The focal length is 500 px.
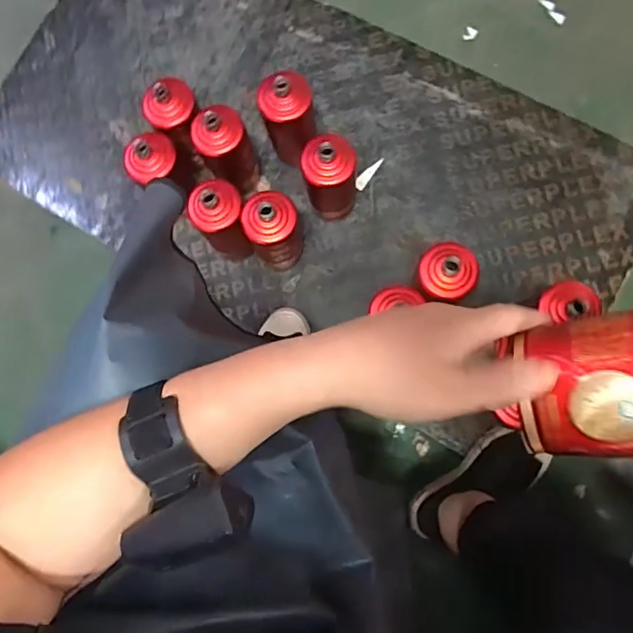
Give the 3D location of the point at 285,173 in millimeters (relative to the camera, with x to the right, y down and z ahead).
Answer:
(-57, -261, 914)

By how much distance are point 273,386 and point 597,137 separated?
86.5 cm

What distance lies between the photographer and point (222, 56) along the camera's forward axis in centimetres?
96.2

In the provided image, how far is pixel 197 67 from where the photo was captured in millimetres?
965

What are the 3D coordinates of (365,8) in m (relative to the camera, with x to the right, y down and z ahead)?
(0.094, -0.595, 0.983)

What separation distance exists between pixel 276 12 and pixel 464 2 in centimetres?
38.2

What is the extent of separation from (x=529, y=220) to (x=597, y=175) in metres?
0.137

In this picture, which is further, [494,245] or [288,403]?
[494,245]

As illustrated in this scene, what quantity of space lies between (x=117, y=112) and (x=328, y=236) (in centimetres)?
47.4

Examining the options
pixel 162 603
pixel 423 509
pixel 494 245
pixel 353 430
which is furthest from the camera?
pixel 353 430

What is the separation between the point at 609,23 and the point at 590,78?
0.331ft

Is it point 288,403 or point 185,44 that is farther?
point 185,44

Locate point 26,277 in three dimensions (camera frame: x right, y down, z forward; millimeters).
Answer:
(-633, -86, 1068)

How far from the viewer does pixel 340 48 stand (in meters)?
0.933

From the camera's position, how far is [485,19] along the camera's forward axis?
41.04 inches

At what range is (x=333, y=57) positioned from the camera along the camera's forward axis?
934 mm

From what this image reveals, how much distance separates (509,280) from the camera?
0.853 meters

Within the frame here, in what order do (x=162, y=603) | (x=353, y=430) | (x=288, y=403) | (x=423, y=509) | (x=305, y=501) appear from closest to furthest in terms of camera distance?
(x=288, y=403) → (x=162, y=603) → (x=305, y=501) → (x=423, y=509) → (x=353, y=430)

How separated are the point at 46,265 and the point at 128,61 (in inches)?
17.93

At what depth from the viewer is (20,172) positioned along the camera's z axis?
3.129 ft

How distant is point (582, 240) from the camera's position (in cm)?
85.1

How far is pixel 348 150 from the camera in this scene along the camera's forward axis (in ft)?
2.403

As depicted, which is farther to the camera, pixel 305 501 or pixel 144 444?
pixel 305 501
